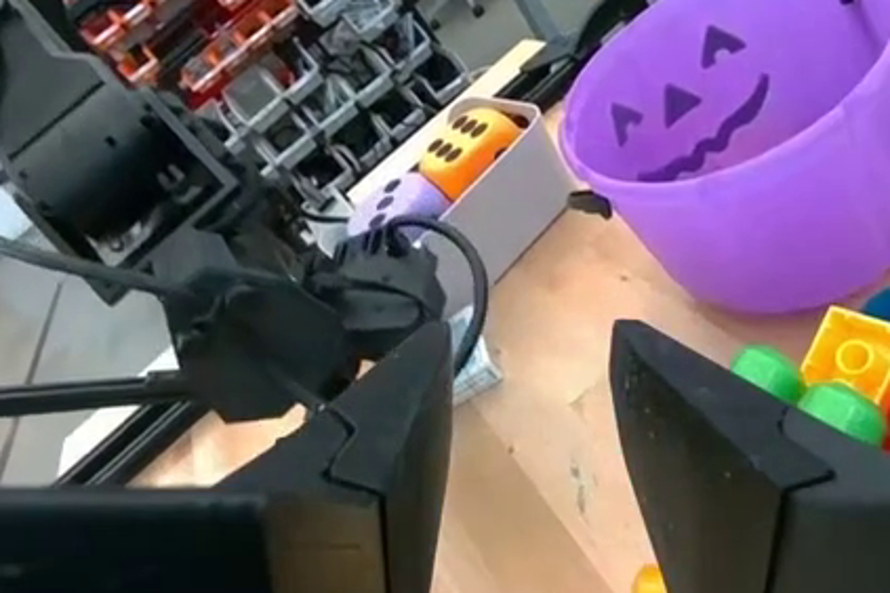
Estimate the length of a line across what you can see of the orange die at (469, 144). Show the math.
Real size ≈ 7.9 cm
Edges: (433, 181), (501, 113)
Size in pixels = √((501 - 433)² + (181 - 113)²) = 96 px
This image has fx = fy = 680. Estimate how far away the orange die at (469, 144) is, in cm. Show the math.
Distance = focal length × real size / size in pixels = 680 × 7.9 / 96 = 56.0 cm
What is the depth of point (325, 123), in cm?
227.2
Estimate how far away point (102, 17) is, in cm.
201.4
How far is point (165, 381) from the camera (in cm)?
64.3
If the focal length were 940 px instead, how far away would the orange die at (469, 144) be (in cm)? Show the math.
Distance = focal length × real size / size in pixels = 940 × 7.9 / 96 = 77.4 cm
